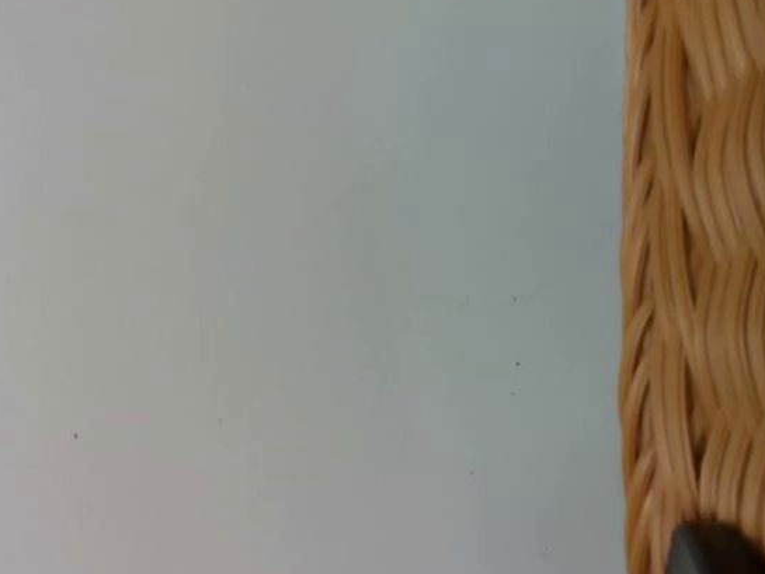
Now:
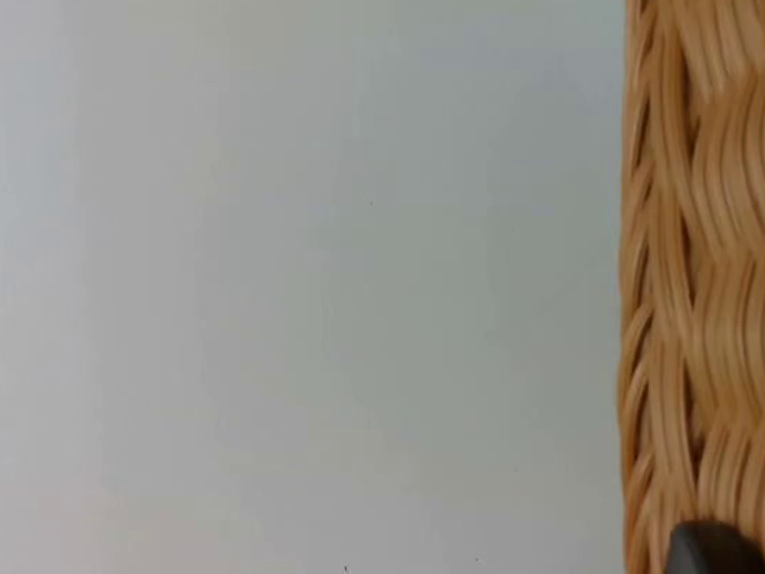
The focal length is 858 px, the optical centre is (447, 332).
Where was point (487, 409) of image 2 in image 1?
[228, 271]
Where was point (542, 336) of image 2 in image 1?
[285, 196]
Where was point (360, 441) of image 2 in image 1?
[86, 307]
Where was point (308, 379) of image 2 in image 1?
[21, 244]
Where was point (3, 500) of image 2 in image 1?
out of view
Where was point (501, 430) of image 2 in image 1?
[244, 291]
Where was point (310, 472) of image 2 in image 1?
[31, 341]
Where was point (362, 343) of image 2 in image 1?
[83, 204]
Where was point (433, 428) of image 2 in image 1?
[168, 292]
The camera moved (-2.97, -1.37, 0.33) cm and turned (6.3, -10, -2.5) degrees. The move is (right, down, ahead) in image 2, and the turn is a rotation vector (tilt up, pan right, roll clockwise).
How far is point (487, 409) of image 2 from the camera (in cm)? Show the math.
Match in image 1: (228, 271)
Lens distortion: small
Corrected for the turn = (228, 271) rotated by (-6.3, 10, 2.5) degrees = (383, 360)
Disparity in x = 383 - 487 = -104 px
Pixels from centre = 383 - 447 = -64 px
Depth = (focal length * move right - pixels from centre * move ahead) / disparity = (858 * (-2.97) - (-64) * 0.33) / (-104) = (-2548.26 - (-21.12)) / (-104) = -2527.14 / (-104) = 24.3 cm
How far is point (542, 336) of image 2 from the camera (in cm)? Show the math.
Match in image 1: (285, 196)
Lens distortion: small
Corrected for the turn = (285, 196) rotated by (-6.3, 10, 2.5) degrees = (442, 290)
Disparity in x = 442 - 542 = -100 px
Pixels from centre = 442 - 447 = -5 px
Depth = (focal length * move right - pixels from centre * move ahead) / disparity = (858 * (-2.97) - (-5) * 0.33) / (-100) = (-2548.26 - (-1.65)) / (-100) = -2546.61 / (-100) = 25.5 cm
